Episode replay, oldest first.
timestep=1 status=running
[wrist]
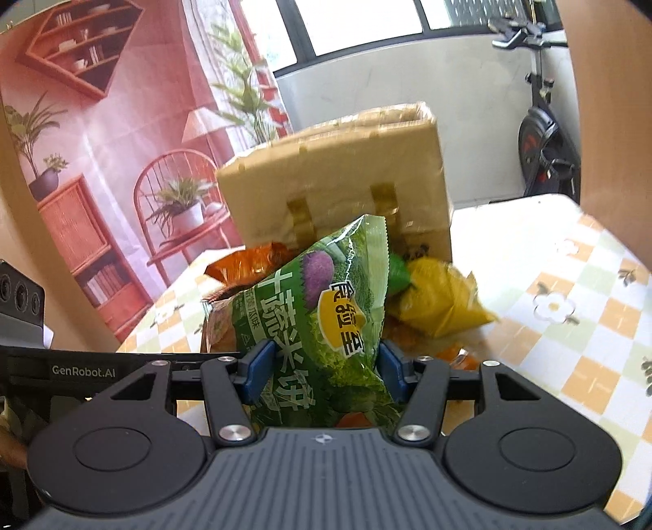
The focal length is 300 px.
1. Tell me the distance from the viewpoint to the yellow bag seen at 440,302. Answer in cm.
28.5 centimetres
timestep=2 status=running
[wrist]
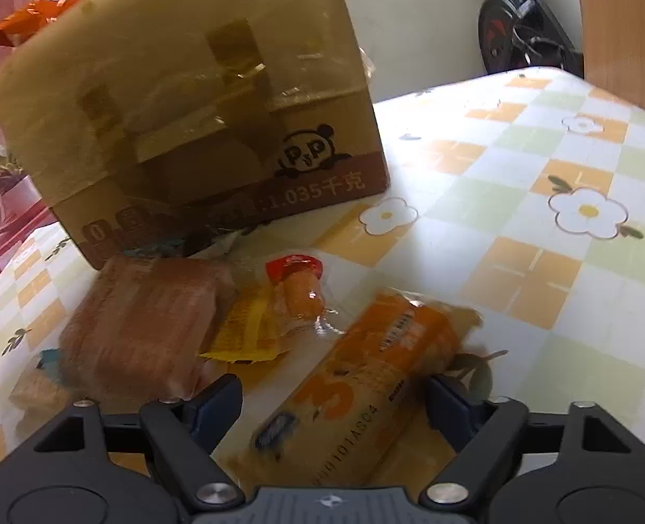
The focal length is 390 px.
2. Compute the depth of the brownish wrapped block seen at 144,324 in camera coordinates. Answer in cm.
18.8 centimetres
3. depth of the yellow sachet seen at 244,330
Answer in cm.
20.4 centimetres
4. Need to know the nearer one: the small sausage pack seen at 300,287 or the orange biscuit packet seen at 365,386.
the orange biscuit packet
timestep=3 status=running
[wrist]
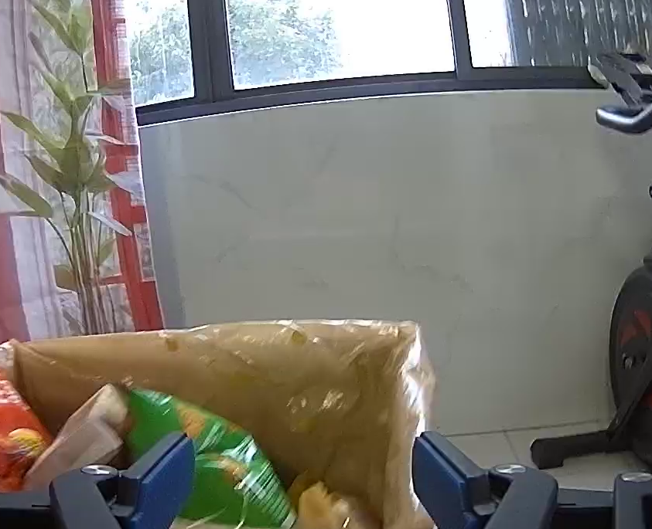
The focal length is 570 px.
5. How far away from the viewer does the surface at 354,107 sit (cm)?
151.6 centimetres
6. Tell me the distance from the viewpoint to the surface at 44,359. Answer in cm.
32.1 centimetres
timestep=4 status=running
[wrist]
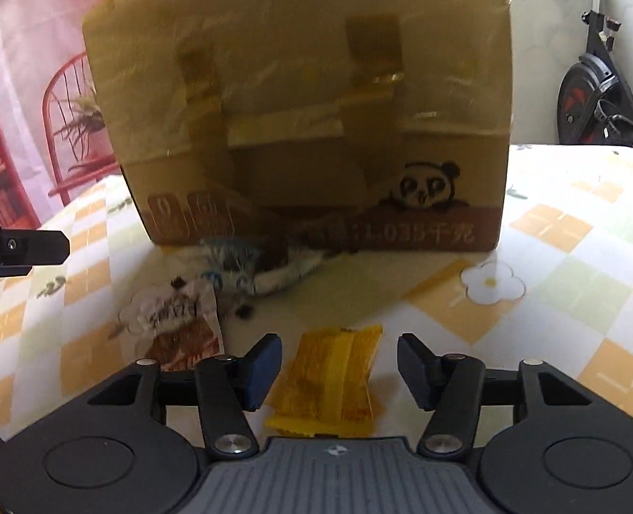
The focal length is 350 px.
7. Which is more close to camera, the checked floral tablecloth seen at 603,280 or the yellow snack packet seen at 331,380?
the yellow snack packet
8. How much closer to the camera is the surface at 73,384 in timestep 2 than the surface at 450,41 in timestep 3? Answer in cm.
141.7 centimetres
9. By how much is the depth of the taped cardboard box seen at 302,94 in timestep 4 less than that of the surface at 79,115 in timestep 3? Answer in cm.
103.9 centimetres
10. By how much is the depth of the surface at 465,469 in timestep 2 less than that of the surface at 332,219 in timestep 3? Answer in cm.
149.6 centimetres
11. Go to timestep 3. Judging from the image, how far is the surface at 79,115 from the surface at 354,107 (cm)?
71.1 centimetres
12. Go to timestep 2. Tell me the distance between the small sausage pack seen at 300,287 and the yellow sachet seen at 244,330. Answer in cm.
3.8 centimetres
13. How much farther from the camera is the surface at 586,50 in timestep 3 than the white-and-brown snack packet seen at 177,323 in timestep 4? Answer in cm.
138.4 centimetres
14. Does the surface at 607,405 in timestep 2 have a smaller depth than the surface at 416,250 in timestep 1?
yes
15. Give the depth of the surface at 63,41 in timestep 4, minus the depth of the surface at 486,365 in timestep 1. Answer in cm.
59.6 centimetres
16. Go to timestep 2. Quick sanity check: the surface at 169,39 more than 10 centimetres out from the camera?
yes
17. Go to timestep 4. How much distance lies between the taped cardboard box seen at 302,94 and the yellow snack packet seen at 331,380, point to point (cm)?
14.7 centimetres
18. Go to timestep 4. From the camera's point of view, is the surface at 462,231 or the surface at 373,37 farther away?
the surface at 462,231
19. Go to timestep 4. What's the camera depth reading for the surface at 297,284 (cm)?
22.7 centimetres
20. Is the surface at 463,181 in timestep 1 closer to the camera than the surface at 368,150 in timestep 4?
no
